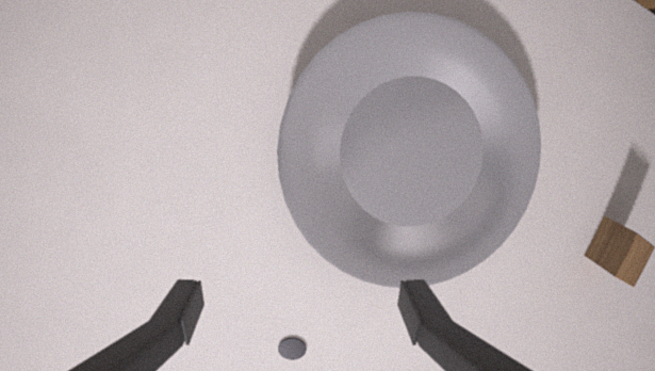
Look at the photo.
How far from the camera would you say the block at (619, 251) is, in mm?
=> Approx. 240 millimetres
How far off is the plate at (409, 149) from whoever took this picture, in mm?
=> Approx. 240 millimetres
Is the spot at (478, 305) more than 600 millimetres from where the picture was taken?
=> Nope
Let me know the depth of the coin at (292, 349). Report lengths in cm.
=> Approx. 27.5 centimetres
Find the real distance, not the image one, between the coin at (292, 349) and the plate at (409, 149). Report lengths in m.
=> Approx. 0.179 metres
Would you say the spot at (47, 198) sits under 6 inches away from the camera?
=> Nope
